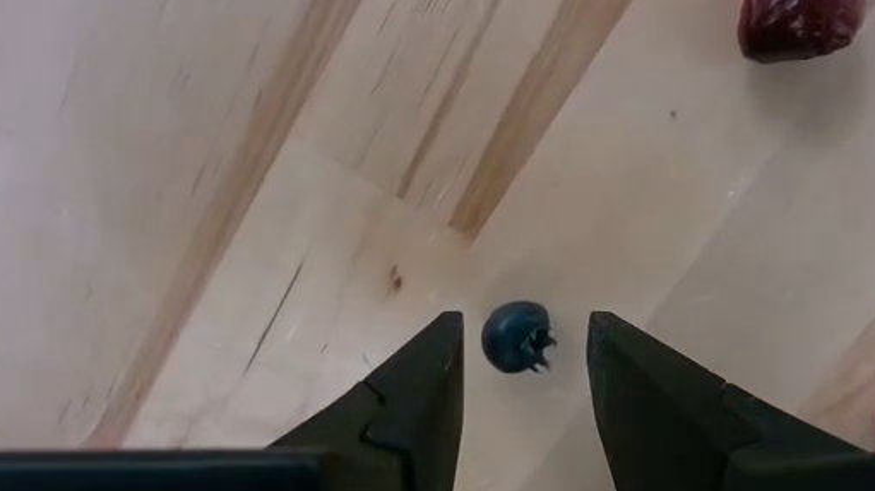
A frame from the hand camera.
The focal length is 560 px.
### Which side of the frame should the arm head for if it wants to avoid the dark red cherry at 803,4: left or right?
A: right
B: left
B: left

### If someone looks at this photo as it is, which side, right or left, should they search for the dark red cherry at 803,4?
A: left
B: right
B: right

